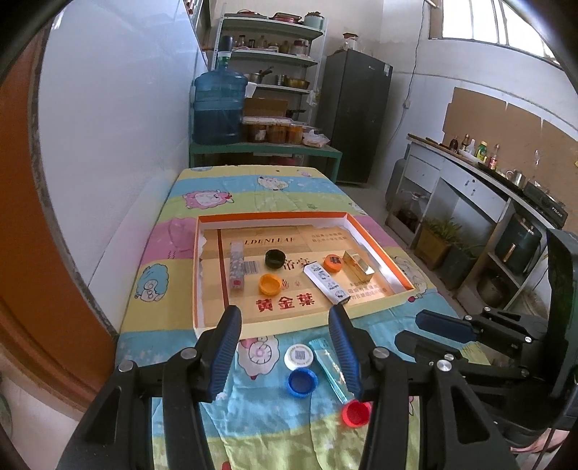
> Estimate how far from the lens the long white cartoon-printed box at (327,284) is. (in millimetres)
302 millimetres.
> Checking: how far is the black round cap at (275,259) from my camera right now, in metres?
0.337 metres.
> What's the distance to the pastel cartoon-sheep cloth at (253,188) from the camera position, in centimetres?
57.1 centimetres.
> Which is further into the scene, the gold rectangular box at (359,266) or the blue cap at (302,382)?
The gold rectangular box.
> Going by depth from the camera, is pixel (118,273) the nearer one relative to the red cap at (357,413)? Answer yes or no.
No.
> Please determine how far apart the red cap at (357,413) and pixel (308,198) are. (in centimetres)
49.4 centimetres.
